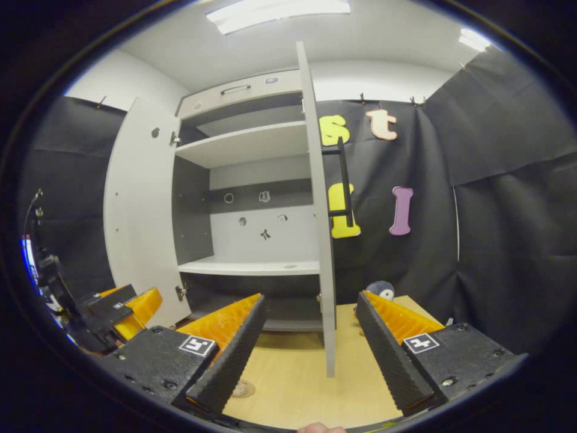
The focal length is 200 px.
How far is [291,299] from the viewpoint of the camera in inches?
31.18

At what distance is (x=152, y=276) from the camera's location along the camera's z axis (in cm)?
44.0

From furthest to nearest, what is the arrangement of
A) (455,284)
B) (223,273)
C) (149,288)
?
(455,284) → (223,273) → (149,288)

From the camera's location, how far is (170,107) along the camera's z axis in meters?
0.52

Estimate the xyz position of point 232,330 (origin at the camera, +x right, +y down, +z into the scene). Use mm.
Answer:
(-35, 76, 92)

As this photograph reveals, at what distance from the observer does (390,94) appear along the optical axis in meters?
0.93

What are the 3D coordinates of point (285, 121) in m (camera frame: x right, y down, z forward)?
(-0.019, -0.442, 0.700)

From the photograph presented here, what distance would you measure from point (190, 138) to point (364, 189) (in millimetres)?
844

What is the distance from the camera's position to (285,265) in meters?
0.55

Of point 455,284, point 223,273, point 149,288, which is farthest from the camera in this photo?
point 455,284

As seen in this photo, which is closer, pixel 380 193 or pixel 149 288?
pixel 149 288

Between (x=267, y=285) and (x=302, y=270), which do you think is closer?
(x=302, y=270)

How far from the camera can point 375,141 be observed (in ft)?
2.95

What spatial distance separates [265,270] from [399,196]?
0.78 metres

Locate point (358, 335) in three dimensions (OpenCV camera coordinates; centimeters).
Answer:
(25.7, 51.9, 56.6)

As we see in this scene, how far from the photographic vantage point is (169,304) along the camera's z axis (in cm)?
47.5

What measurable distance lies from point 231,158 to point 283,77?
1.350ft

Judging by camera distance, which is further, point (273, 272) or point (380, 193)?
point (380, 193)

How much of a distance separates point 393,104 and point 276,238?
116.1 centimetres

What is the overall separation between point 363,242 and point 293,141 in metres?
0.65

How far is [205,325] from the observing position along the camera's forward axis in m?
0.09

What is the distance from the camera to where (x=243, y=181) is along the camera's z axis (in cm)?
81.0

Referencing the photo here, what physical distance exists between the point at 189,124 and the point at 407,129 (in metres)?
1.13
